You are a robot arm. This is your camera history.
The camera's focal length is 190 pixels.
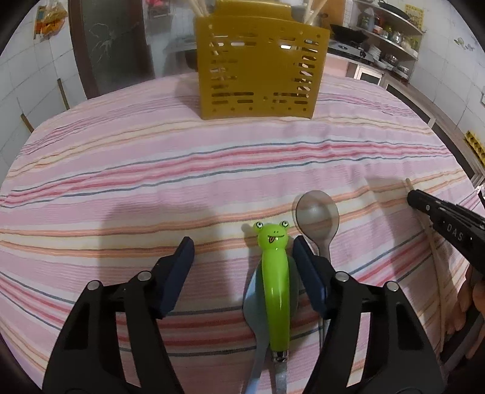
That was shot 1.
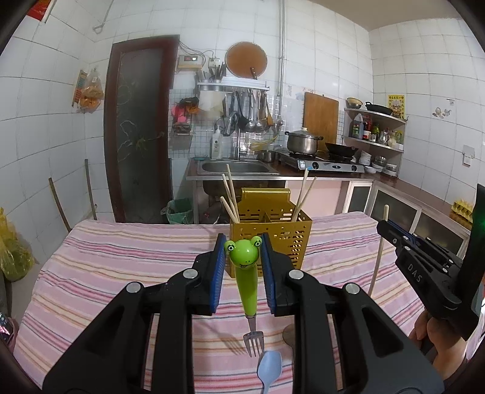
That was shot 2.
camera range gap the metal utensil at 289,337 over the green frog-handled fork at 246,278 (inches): 4
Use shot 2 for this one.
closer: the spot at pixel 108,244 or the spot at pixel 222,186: spot at pixel 108,244
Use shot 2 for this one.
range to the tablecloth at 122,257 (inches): 14
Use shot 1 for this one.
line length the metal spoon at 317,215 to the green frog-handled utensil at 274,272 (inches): 3
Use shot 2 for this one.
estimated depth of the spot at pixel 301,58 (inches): 56
